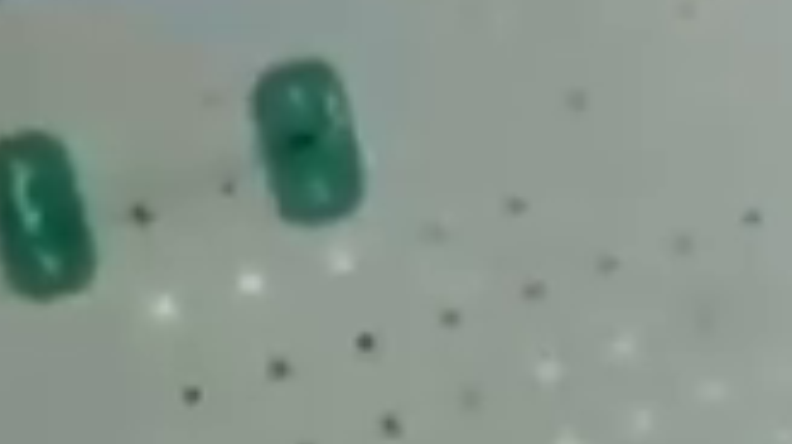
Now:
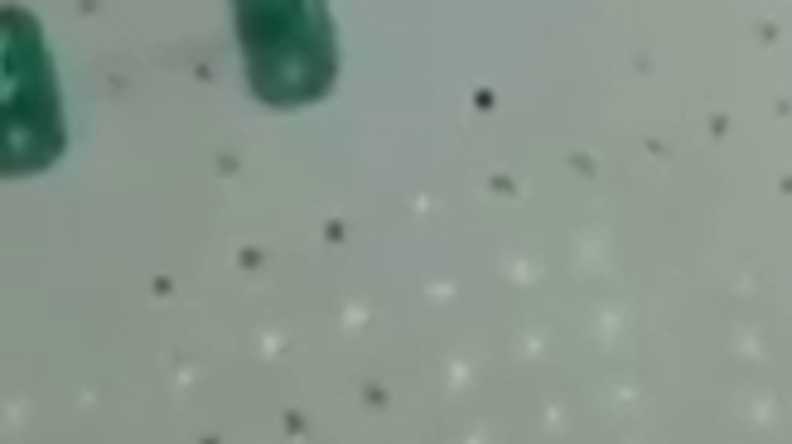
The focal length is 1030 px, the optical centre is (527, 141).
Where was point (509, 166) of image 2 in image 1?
[539, 270]
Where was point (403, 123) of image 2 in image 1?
[430, 233]
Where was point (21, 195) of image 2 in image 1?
[53, 318]
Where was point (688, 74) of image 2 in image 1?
[716, 171]
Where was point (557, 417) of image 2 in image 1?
out of view
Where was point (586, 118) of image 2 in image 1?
[615, 220]
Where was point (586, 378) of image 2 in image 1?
out of view
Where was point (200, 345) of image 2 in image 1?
out of view
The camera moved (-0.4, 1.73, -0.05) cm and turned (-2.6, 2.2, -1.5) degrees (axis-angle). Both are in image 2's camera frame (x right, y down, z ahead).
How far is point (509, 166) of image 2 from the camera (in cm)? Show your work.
Match in image 1: (539, 270)
Lens distortion: small
Corrected for the turn = (539, 270) rotated by (2.6, -2.2, 1.5) degrees = (497, 223)
Shift in y = 223 - 166 = 57 px
Pixels from centre = 223 - 141 = 82 px
Depth = (focal length * move down - pixels from centre * move ahead) / shift = (1030 * 1.73 - 82 * (-0.05)) / 57 = (1781.9 - (-4.1)) / 57 = 1786 / 57 = 31.3 cm
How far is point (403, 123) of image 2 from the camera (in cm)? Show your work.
Match in image 1: (430, 233)
Lens distortion: small
Corrected for the turn = (430, 233) rotated by (2.6, -2.2, 1.5) degrees = (389, 183)
Shift in y = 183 - 123 = 60 px
Pixels from centre = 183 - 141 = 42 px
Depth = (focal length * move down - pixels from centre * move ahead) / shift = (1030 * 1.73 - 42 * (-0.05)) / 60 = (1781.9 - (-2.1)) / 60 = 1784 / 60 = 29.7 cm
